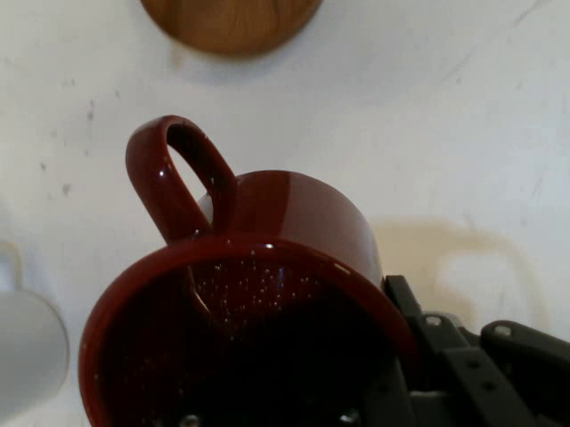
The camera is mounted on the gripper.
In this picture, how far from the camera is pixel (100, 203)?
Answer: 41.5cm from the camera.
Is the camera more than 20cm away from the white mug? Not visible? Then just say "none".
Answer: yep
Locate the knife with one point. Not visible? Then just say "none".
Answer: none
